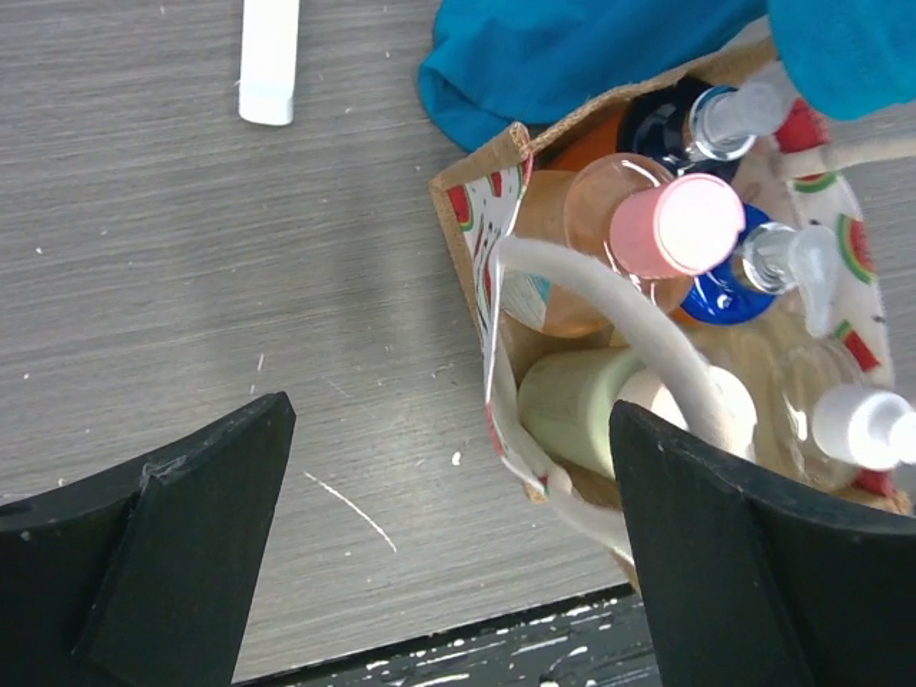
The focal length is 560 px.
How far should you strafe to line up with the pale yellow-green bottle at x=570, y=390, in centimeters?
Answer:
Right: 5.7 cm
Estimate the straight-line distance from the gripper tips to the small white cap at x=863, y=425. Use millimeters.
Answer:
166 mm
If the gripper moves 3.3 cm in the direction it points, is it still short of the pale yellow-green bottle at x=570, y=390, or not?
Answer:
Yes
